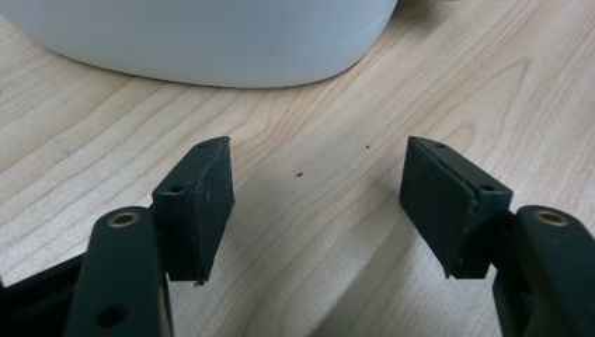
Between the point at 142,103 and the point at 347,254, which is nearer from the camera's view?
the point at 347,254

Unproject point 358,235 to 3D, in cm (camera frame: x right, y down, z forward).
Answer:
(2.0, 2.2, 10.3)

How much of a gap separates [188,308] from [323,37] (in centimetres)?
10.0

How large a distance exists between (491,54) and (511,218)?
105mm

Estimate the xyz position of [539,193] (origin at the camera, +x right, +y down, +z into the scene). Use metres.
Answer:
(0.088, 0.009, 0.110)

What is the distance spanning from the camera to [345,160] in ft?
0.378

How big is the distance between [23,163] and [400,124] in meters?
0.146

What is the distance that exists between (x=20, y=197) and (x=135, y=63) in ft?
0.209

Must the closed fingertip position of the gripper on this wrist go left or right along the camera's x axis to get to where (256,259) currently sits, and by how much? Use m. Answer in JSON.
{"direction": "left", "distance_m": 0.023}

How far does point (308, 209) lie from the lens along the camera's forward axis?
106mm

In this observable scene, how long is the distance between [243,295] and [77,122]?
96mm

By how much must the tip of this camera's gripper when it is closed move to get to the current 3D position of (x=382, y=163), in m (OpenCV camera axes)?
(0.022, -0.004, 0.003)

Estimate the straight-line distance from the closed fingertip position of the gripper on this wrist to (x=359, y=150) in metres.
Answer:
0.017

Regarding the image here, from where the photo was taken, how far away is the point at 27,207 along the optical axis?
106 mm

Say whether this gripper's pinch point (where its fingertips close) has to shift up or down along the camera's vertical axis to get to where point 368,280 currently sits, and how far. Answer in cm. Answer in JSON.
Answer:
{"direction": "down", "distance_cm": 3.3}

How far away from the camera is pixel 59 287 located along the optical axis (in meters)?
0.062

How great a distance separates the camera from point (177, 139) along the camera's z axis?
0.389ft

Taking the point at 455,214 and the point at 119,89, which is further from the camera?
the point at 119,89

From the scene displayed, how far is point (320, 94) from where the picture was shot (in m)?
0.129

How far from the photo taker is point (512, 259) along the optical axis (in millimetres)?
65

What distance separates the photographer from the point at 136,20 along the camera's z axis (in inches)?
4.06

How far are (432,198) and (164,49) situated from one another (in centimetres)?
10.4

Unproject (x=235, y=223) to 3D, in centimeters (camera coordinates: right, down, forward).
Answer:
(-2.1, 1.9, 10.4)

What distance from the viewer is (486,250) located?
71mm

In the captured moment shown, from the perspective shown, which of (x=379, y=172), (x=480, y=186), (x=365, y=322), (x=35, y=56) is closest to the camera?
(x=480, y=186)

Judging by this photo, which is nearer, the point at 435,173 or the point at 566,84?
the point at 435,173

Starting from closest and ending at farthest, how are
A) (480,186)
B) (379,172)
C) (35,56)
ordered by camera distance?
(480,186), (379,172), (35,56)
